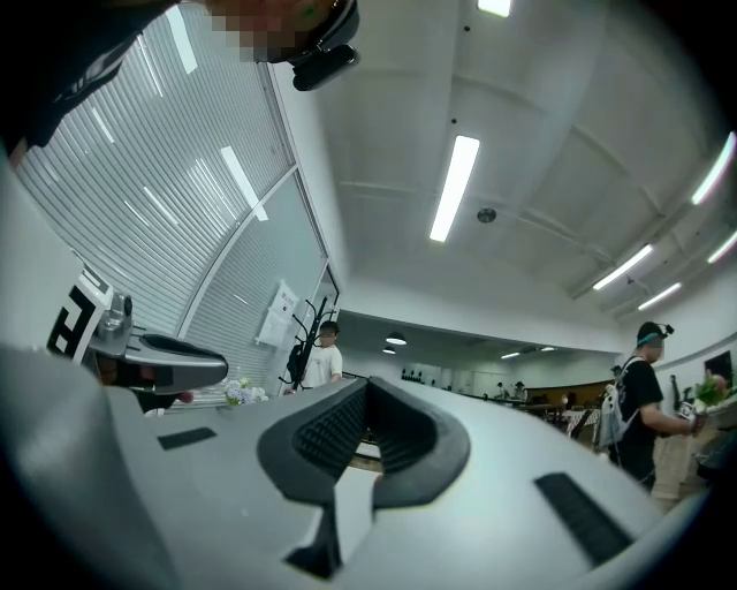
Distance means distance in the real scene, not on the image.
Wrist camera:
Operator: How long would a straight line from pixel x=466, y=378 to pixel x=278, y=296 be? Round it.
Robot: Approximately 6.4 meters.
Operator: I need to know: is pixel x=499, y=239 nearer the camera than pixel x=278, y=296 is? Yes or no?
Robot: No.
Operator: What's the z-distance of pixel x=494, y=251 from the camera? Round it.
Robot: Approximately 2.9 meters.
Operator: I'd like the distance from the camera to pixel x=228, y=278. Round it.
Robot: Approximately 0.8 meters.
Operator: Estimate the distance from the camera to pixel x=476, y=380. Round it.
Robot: Approximately 5.0 meters.
